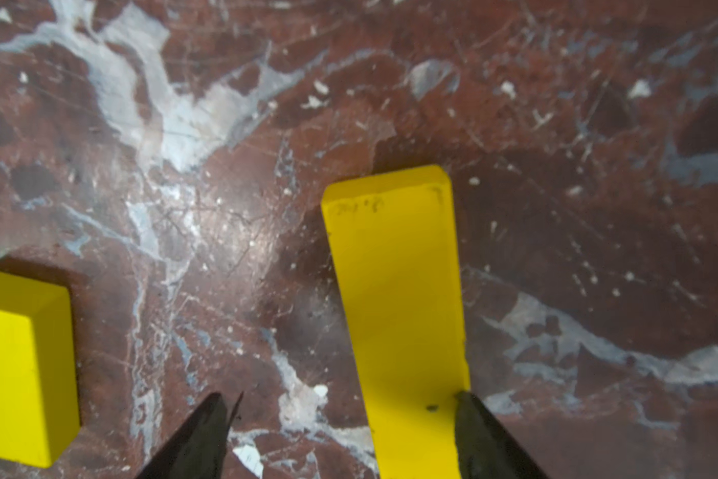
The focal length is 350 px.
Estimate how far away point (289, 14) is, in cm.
8.2
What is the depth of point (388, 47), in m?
0.083
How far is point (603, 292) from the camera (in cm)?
9.8
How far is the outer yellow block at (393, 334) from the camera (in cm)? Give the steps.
Physical span ≈ 3.0 cm
Edges: (351, 343), (464, 320)
Apparent span = √((464 - 351)² + (343 - 320)²) = 115 px
Distance = focal length · physical span / apparent span = 350 · 3.0 / 115 = 9.1 cm
